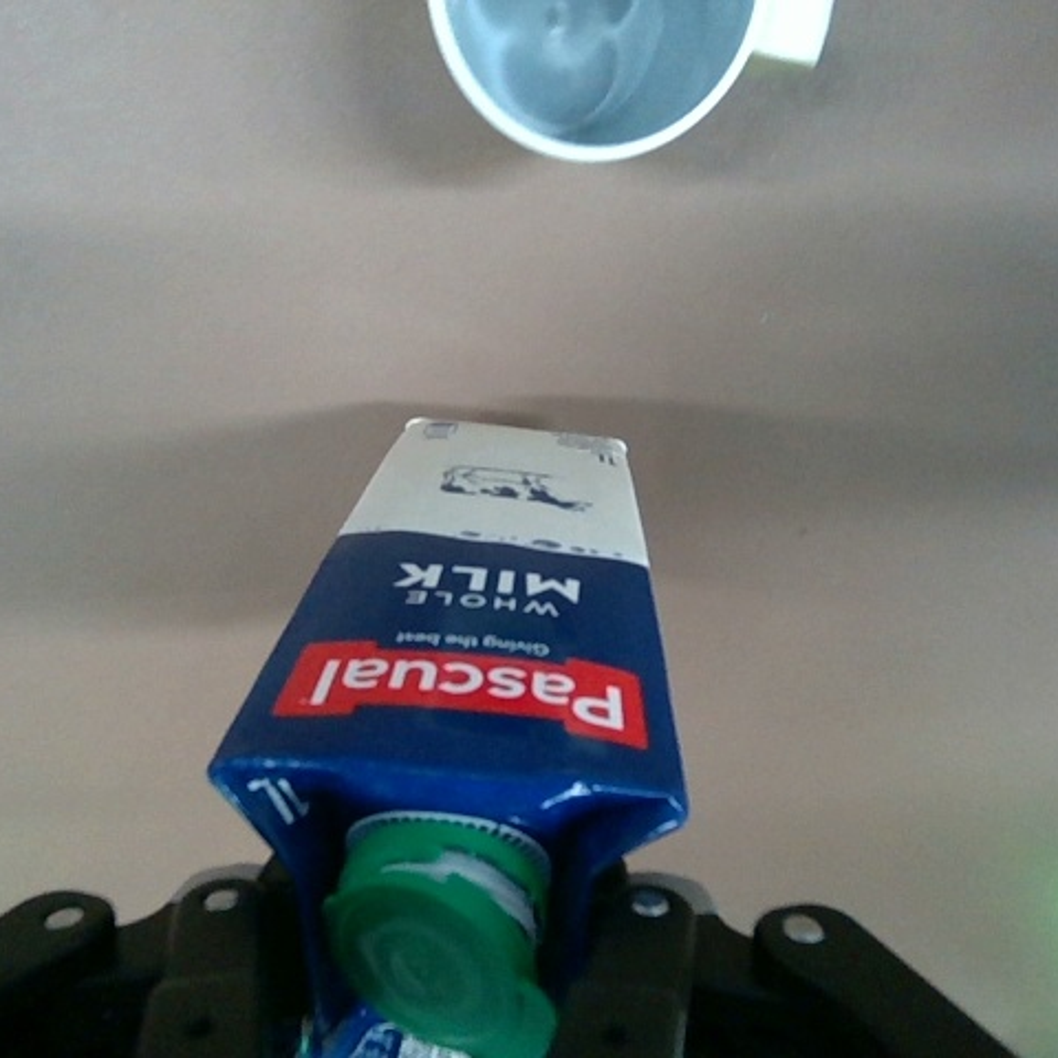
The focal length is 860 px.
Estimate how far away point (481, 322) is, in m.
0.331
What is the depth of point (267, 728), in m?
0.119
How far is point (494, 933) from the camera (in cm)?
10.8
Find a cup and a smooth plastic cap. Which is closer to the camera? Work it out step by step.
Cup: at (578, 78), depth ≈ 29.3 cm
Smooth plastic cap: at (435, 909), depth ≈ 10.7 cm
Comparison: 10.7 < 29.3
Closer: smooth plastic cap
